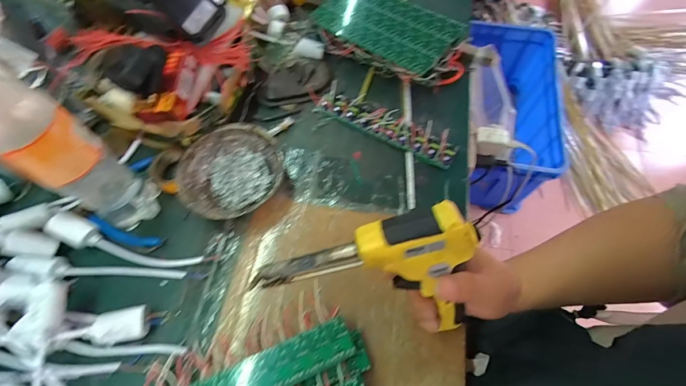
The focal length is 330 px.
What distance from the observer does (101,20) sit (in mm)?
479

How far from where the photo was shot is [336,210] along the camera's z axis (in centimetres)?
41.4

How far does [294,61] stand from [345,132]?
147mm

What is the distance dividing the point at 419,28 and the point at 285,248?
1.164ft

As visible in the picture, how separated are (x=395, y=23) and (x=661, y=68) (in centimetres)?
179.3

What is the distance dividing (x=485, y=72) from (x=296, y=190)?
0.355m

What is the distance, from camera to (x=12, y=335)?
33.3 cm

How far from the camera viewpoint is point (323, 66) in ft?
1.670

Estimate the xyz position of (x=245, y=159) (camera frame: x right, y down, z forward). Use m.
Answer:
(-0.129, -0.044, 0.442)

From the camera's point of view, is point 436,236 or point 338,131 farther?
point 338,131

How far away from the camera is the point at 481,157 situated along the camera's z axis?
20.46 inches

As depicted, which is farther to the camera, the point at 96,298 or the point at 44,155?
the point at 96,298

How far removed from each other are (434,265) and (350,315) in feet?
0.417

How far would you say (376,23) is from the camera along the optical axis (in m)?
0.478

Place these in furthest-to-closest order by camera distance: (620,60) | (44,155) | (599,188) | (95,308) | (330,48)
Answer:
(620,60) > (599,188) > (330,48) > (95,308) > (44,155)

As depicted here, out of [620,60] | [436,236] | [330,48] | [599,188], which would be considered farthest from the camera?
[620,60]

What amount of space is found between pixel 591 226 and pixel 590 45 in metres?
1.903

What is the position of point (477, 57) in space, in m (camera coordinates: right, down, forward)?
(0.204, -0.206, 0.506)

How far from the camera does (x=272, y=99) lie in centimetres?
49.3

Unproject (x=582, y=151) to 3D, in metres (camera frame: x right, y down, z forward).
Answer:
(0.974, -0.167, 1.355)

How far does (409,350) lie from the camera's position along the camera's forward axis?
342 mm

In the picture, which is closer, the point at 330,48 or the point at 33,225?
the point at 33,225

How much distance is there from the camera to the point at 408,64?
44.2 cm
